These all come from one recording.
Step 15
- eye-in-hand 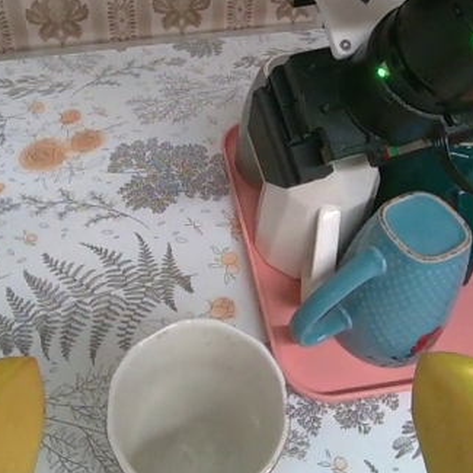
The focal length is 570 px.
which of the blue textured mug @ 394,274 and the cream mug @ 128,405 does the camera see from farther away blue textured mug
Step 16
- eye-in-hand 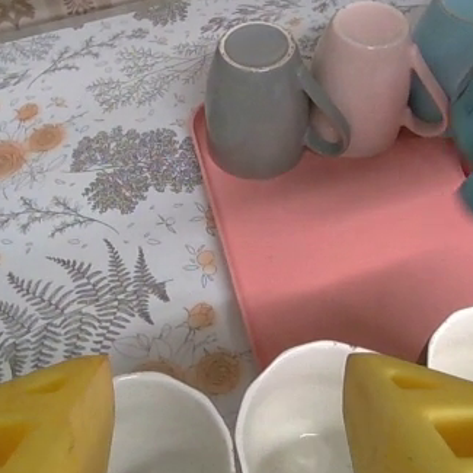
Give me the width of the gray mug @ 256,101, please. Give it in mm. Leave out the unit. 84
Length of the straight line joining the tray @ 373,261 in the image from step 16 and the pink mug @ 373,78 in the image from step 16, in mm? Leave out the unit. 128
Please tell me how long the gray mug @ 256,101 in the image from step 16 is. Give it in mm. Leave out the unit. 118
